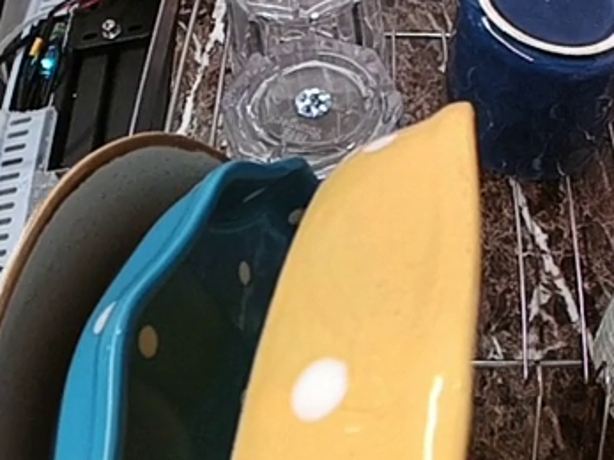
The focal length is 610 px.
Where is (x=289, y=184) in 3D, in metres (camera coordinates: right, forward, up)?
(-0.005, 0.156, 0.012)

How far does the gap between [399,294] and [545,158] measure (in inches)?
9.75

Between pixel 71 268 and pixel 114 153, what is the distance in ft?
0.099

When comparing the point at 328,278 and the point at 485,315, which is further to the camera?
the point at 485,315

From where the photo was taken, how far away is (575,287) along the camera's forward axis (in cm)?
29.3

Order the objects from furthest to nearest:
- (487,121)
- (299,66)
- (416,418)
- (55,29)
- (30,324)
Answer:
(55,29) → (487,121) → (299,66) → (30,324) → (416,418)

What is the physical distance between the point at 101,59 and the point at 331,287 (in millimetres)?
375

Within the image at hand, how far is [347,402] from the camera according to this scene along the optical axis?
0.061m

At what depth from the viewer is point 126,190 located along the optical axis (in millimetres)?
137

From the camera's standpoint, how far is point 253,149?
217mm

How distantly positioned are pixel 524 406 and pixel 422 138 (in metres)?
0.229

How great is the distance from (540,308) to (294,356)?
0.255 meters

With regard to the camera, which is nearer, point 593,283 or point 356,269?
point 356,269

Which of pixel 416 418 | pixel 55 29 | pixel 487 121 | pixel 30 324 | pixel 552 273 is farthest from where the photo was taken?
pixel 55 29

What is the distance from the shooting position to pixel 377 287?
0.069 m

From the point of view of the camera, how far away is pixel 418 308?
0.064 m

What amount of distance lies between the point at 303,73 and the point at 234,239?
104 millimetres

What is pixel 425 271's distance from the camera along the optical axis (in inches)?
2.65

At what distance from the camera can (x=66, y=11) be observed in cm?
41.2

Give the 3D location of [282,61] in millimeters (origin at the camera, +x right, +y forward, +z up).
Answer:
(-9, 228, 65)

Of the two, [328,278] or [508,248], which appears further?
[508,248]

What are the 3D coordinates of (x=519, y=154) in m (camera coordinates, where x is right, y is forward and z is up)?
(0.105, 0.288, 0.038)

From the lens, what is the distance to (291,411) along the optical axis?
0.064 metres
